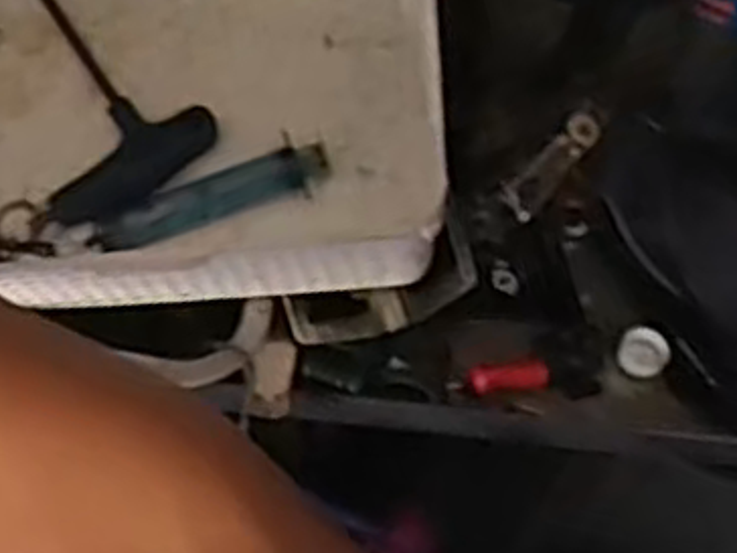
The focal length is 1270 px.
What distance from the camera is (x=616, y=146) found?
723 mm

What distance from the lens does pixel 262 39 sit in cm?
61.7

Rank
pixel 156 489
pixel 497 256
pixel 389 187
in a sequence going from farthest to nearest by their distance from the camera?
1. pixel 497 256
2. pixel 389 187
3. pixel 156 489

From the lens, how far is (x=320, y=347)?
0.639 metres

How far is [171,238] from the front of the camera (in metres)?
0.570

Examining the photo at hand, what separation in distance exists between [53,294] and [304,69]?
166 millimetres

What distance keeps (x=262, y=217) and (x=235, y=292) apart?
41 mm

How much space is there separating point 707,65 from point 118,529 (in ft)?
1.836

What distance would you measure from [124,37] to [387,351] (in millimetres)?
205

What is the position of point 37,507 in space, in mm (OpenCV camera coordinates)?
(-93, 65, 352)

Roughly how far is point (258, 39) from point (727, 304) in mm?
273

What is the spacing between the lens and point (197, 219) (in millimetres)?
574

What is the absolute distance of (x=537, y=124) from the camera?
692 mm

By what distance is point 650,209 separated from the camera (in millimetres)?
708

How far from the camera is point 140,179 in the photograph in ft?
1.924

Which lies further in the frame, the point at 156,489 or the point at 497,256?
the point at 497,256

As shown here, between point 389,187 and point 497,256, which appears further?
point 497,256

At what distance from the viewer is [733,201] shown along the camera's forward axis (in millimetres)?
689

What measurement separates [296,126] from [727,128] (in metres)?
0.287

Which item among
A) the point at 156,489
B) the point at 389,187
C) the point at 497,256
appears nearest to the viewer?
the point at 156,489

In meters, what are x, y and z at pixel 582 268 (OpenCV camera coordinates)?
(0.116, -0.005, 0.720)

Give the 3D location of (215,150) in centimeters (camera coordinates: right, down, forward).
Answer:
(-7.2, -5.9, 59.5)
